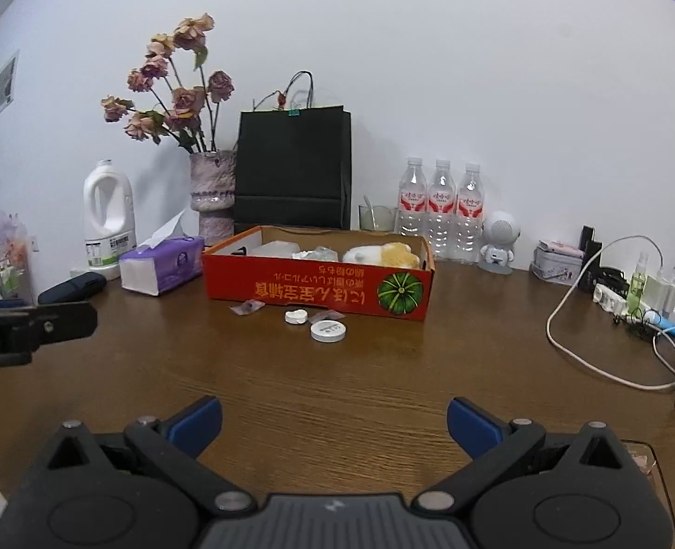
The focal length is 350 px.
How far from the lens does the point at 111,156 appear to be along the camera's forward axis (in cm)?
97.7

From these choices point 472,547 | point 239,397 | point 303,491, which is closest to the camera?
point 472,547

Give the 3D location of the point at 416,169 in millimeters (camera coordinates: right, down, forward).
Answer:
(171, -232, 724)

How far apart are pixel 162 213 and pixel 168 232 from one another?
20.93 inches

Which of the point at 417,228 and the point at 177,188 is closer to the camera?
the point at 417,228

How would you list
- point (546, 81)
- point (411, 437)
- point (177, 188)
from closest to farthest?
point (411, 437), point (546, 81), point (177, 188)

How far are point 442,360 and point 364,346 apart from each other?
89mm

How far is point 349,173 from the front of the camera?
2.463ft

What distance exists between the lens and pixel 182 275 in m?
0.552

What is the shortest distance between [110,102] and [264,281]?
680 mm

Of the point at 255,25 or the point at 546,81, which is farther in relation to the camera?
the point at 255,25

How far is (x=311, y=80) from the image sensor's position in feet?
2.440

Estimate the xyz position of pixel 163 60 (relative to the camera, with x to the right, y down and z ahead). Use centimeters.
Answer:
(-36.3, -47.0, 56.8)

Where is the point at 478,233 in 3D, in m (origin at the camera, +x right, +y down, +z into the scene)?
(0.310, -0.096, 0.718)

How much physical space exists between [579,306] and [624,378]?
0.835ft

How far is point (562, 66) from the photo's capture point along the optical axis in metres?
0.574

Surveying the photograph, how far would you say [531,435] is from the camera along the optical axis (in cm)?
7.2

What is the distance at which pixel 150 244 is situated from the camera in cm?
50.1

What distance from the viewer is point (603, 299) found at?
1.742ft

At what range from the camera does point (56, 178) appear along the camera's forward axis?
3.584ft

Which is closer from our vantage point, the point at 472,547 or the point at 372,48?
the point at 472,547

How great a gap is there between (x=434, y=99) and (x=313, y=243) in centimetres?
43.3

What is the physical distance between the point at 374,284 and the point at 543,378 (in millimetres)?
237
